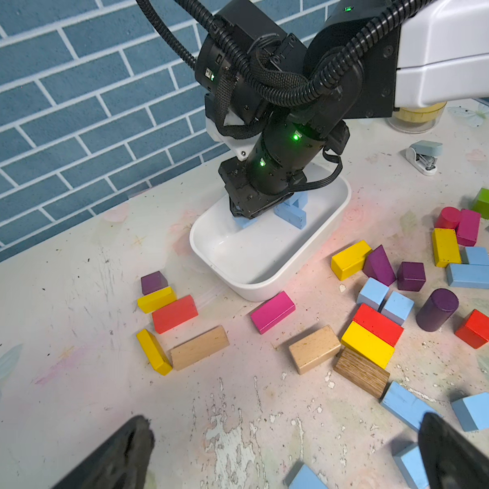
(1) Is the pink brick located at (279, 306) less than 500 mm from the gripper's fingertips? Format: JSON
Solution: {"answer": true}
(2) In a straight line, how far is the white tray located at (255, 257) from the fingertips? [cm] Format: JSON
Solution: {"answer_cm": 35.5}
